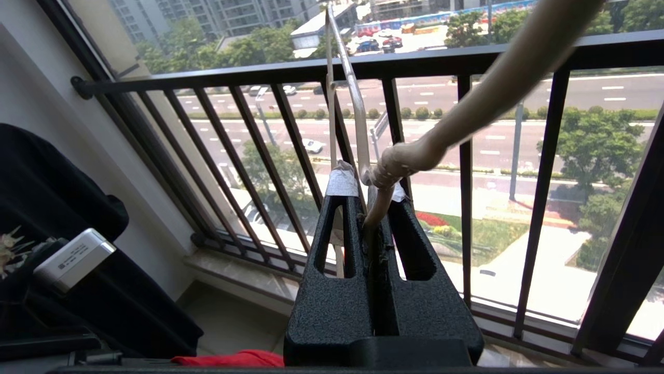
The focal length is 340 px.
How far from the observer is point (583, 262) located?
71.0 centimetres

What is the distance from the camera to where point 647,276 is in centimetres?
62.5

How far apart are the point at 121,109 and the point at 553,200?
120.8 cm

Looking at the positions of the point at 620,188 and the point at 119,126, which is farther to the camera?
the point at 119,126

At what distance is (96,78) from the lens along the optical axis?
3.334 ft

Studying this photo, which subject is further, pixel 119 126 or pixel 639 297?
pixel 119 126

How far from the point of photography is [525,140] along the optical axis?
58.6 centimetres

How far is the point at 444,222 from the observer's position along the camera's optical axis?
80.3cm

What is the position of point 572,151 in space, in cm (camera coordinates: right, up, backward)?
(40.6, 6.1, -56.2)

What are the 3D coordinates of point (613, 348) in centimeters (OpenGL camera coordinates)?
(67.5, -38.7, -79.6)

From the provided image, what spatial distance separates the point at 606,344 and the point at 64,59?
162.5 centimetres

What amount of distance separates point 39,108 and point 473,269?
51.08 inches

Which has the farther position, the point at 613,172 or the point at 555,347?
the point at 555,347

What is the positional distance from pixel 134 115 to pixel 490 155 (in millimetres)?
1059

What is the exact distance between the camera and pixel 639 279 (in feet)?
2.08

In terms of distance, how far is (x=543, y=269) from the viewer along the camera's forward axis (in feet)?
2.47

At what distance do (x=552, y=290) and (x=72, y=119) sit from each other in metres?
1.41

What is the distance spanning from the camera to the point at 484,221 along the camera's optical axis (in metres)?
0.74

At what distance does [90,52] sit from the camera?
3.214 ft

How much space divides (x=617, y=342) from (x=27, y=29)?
5.498 ft

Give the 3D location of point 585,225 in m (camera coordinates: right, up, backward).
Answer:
(0.495, -0.073, -0.648)
